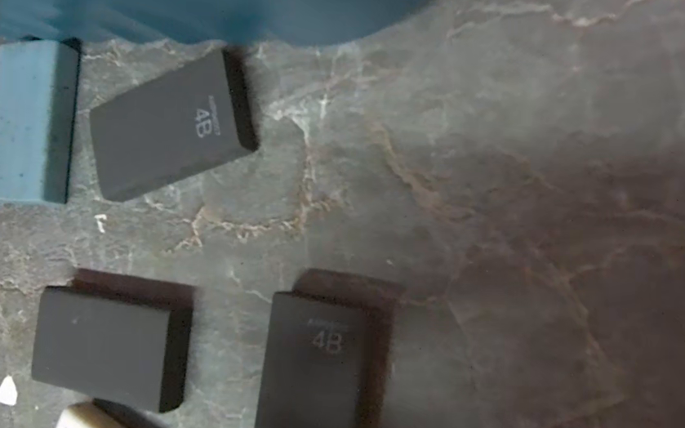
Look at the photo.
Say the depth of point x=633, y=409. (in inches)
4.3 in.
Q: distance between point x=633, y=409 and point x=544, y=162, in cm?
Around 5.0 cm.
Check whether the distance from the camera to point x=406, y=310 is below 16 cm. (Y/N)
Y.
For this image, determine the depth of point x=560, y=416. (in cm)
Roughly 11.2 cm from the viewpoint.
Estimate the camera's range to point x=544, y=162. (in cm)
Depth: 11.9 cm.
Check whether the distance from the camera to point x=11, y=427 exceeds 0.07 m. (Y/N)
Y.
